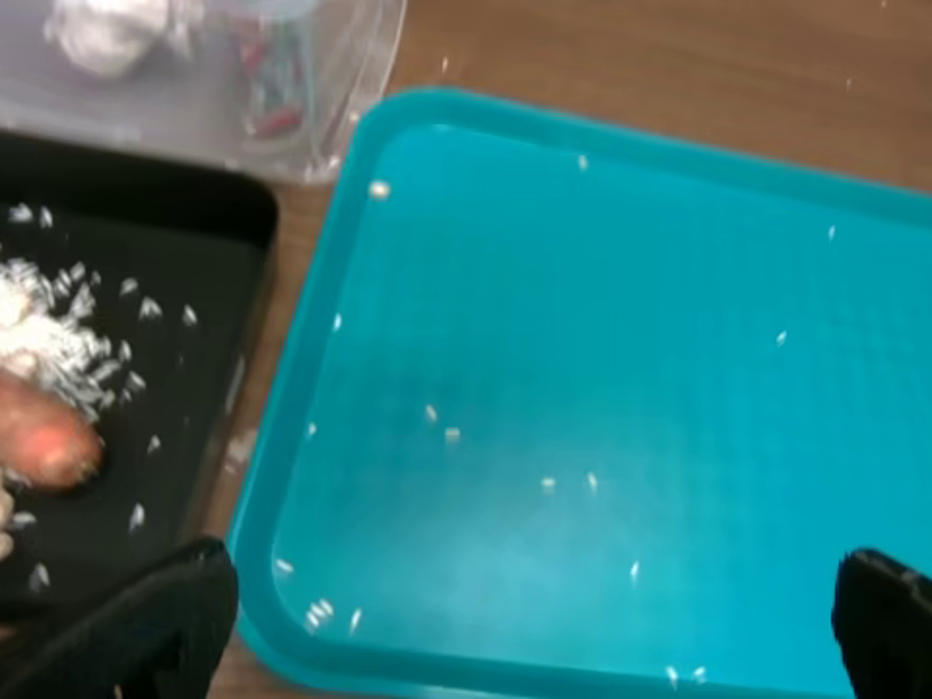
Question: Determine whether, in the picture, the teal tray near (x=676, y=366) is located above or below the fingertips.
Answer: above

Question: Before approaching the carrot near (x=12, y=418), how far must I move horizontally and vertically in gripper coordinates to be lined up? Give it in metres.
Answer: 0.186 m left and 0.047 m down

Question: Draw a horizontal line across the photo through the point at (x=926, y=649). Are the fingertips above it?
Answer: yes

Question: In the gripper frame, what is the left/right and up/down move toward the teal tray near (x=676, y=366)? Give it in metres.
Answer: 0.070 m right and 0.074 m down

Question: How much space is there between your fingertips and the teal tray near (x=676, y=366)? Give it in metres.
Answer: 0.235 m

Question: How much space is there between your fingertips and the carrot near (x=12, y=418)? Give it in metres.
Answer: 0.224 m

